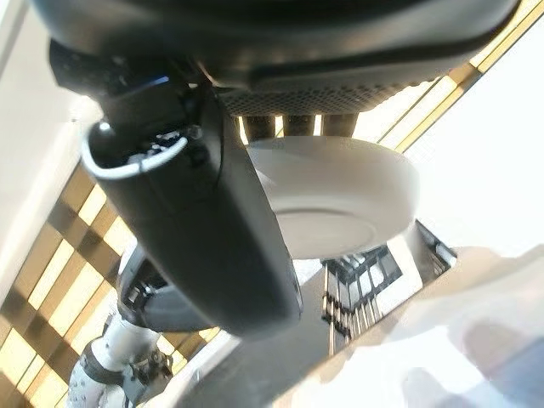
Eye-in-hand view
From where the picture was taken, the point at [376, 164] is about 0.13 metres away.
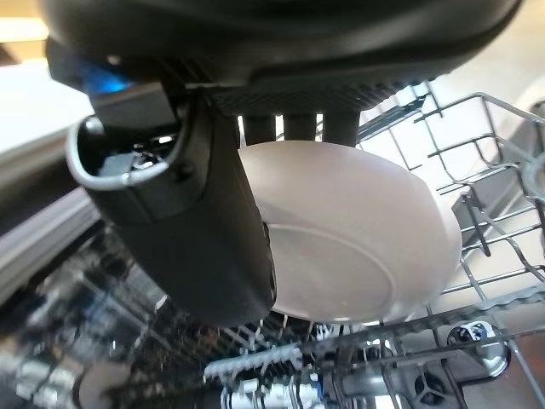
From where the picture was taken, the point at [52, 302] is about 0.22 metres away.
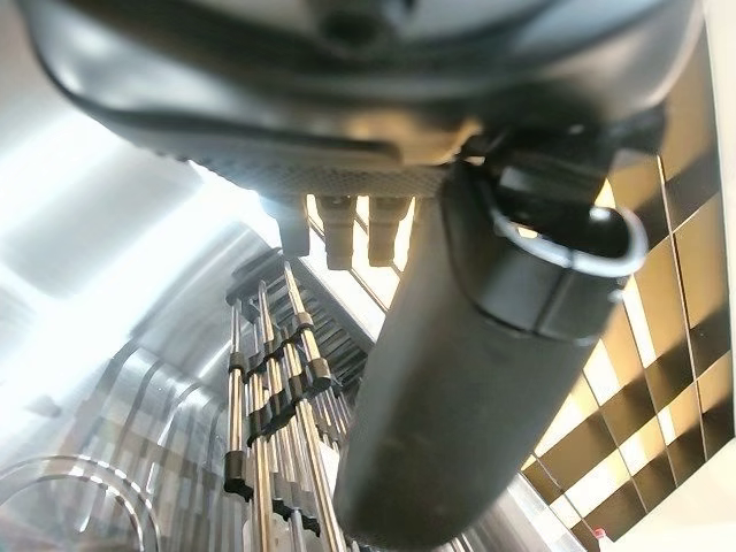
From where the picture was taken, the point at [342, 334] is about 0.45 metres away.
